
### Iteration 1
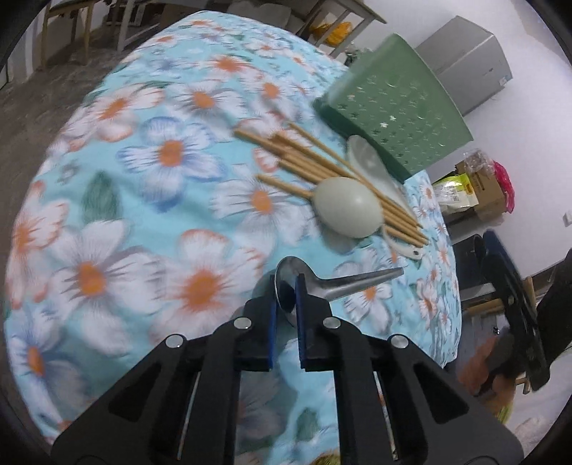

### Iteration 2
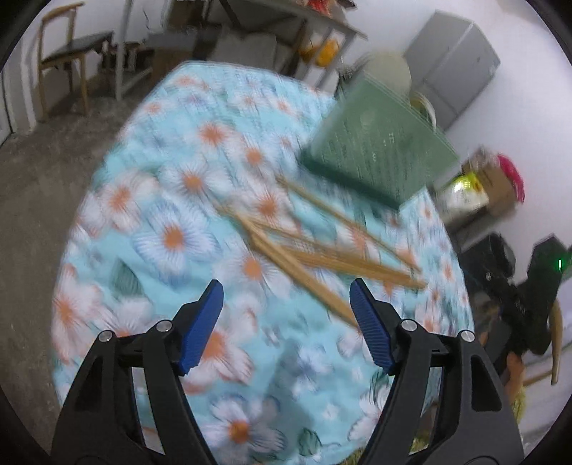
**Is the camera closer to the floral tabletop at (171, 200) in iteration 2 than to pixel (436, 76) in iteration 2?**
Yep.

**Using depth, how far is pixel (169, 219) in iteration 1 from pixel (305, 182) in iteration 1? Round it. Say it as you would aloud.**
Eleven centimetres.

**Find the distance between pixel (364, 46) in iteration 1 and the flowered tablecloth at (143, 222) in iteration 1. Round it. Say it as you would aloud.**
Two hundred forty centimetres.

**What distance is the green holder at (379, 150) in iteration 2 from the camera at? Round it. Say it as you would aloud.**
Twenty-four centimetres.

